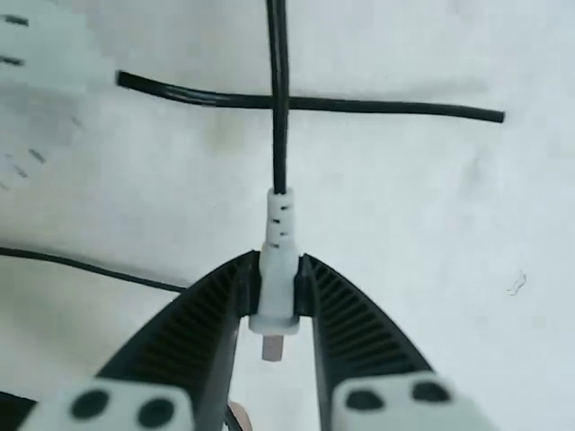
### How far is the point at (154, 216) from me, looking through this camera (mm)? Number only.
186

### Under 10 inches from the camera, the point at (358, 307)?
Yes

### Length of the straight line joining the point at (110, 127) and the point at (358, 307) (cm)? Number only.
12.3

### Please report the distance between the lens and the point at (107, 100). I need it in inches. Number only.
6.2

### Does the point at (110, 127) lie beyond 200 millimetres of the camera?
No

